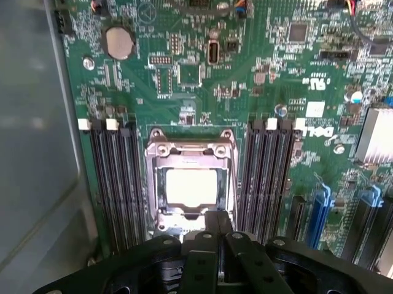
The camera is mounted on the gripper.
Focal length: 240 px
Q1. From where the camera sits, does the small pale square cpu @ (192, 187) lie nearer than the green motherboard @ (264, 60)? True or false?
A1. False.

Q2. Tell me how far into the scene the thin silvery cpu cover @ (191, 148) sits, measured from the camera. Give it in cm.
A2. 19.2

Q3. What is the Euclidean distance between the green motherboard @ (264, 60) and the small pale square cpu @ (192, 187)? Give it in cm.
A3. 11.3

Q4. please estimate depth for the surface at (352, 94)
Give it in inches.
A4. 6.9

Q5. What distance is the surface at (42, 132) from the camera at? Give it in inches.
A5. 6.0

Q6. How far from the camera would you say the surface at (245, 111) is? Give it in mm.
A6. 185

